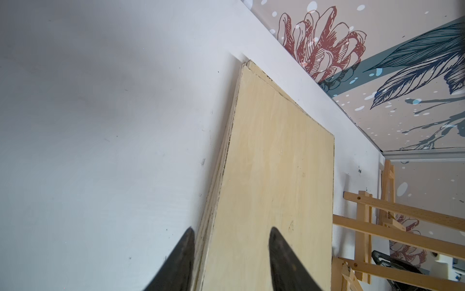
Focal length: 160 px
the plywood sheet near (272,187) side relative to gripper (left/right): Right.
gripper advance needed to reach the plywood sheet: 5 inches.
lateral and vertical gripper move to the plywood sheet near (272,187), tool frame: Right by 2 inches; down by 3 inches.
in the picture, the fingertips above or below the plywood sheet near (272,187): Below.
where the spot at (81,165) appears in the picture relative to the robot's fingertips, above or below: Above.
